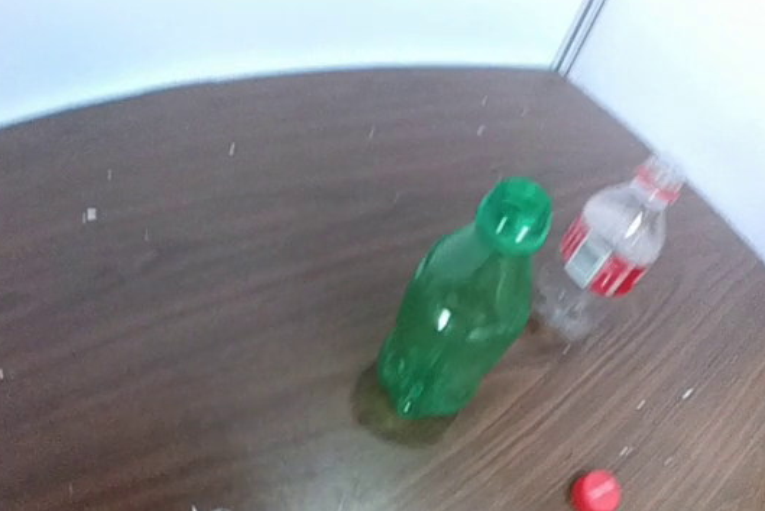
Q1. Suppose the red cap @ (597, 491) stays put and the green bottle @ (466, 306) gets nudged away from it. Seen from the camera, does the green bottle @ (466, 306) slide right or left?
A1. left

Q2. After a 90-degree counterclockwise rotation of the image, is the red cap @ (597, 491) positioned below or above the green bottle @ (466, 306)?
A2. above

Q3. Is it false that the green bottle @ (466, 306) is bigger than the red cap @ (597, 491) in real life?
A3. no

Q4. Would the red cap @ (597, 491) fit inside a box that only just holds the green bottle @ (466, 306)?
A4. yes

